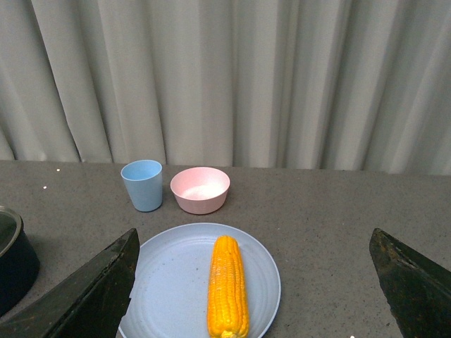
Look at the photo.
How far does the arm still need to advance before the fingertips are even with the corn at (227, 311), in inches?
4.8
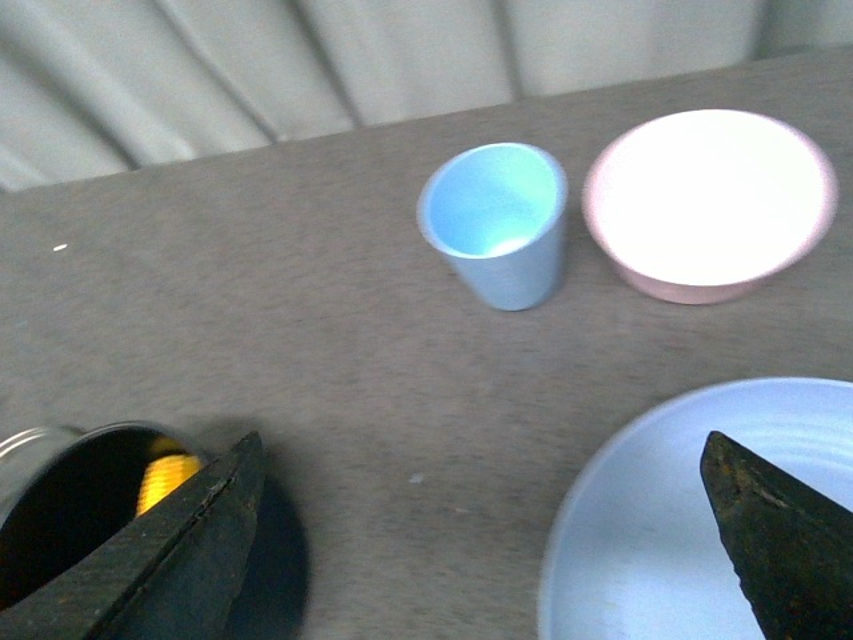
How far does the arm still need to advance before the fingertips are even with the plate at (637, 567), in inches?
3.4
